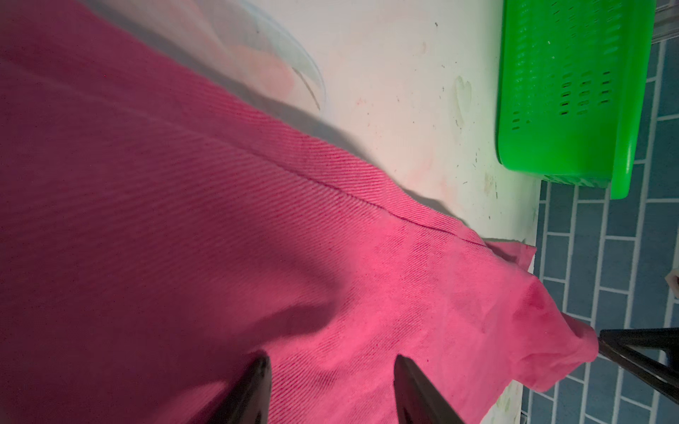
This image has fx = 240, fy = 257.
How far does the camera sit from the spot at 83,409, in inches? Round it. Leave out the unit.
2
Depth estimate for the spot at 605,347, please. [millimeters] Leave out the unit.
272
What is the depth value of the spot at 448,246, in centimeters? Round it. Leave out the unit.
18
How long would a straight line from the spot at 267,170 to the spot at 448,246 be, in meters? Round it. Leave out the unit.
0.15
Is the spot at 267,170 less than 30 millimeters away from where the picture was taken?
no
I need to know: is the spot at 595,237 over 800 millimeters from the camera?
no
